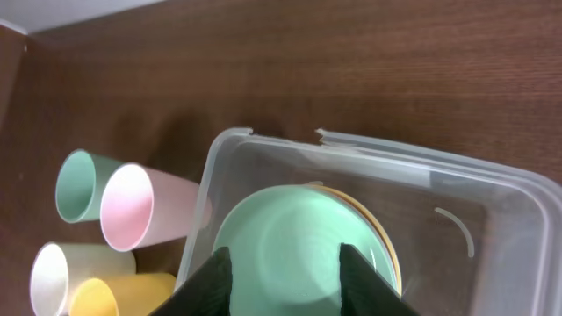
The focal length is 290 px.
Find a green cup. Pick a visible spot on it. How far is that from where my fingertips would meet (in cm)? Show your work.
Where the fingertips would meet: at (277, 261), depth ≈ 9.5 cm
Green cup: at (86, 169), depth ≈ 32.5 cm
Forward = object depth − fingertip depth = 32.5 − 9.5 = 23.0 cm
Right of the fingertips ≈ -22.0 cm
Down from the fingertips ≈ -2.0 cm
Distance = √(forward² + right² + down²) = √(23.0² + (-22.0)² + (-2.0)²) = 31.9 cm
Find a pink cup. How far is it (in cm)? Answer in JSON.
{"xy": [162, 205], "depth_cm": 25.2}
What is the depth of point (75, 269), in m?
0.292
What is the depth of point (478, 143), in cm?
20.4
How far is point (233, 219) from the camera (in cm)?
19.8
